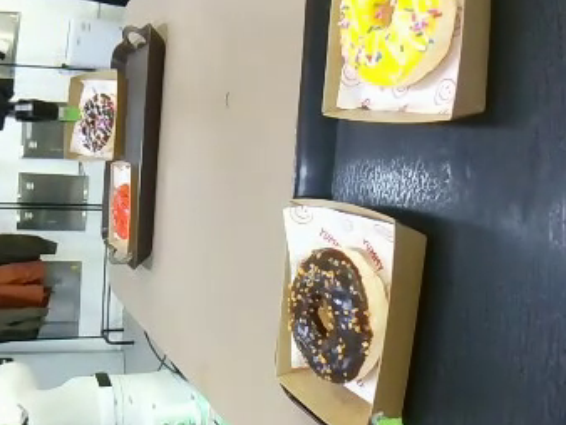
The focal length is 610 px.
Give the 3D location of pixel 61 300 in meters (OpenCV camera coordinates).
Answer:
(-1.648, 0.649, 4.287)

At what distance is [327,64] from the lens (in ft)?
1.50

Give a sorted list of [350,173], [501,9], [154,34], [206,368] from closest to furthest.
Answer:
1. [501,9]
2. [350,173]
3. [206,368]
4. [154,34]

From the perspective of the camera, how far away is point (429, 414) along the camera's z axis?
0.36 meters

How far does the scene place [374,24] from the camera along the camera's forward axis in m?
0.37

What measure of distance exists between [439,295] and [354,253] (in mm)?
64

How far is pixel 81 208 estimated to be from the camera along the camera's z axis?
4.36 metres

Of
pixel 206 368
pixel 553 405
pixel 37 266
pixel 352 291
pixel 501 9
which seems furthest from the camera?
pixel 37 266

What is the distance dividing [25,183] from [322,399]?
13.819 ft

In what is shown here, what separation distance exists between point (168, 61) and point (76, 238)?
3753mm

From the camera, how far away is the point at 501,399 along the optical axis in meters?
0.31

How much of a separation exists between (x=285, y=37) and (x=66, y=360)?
4.27m

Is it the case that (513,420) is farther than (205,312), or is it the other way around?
(205,312)

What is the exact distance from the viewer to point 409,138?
39.0 centimetres

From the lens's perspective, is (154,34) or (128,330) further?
(128,330)

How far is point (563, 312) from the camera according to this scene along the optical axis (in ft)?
0.91

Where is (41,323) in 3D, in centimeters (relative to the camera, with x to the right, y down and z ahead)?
(-172.0, 78.9, 404.7)

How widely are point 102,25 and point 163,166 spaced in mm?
3852

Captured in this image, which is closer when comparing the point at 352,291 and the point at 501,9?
the point at 501,9

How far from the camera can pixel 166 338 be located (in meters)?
0.84

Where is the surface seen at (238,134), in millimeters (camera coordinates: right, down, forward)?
(-46, -83, 646)

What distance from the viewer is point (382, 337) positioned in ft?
1.18

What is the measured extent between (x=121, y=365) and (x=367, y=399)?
4.43 metres
